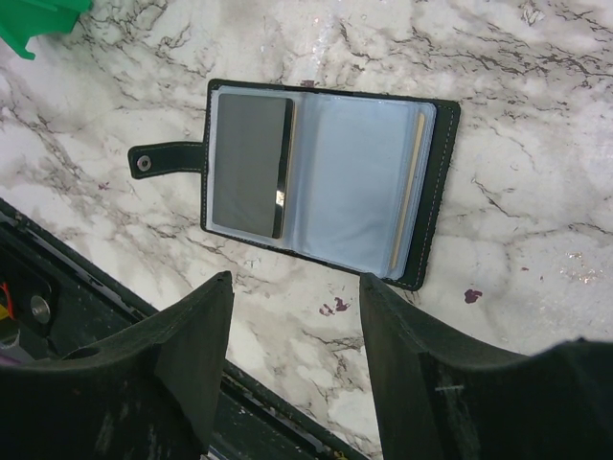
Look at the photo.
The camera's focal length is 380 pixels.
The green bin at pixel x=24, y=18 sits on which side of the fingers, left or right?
left
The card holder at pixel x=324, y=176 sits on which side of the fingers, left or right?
right
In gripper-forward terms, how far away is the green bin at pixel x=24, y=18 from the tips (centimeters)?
about 20.9 centimeters
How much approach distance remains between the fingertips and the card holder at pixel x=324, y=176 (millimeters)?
about 83 millimeters
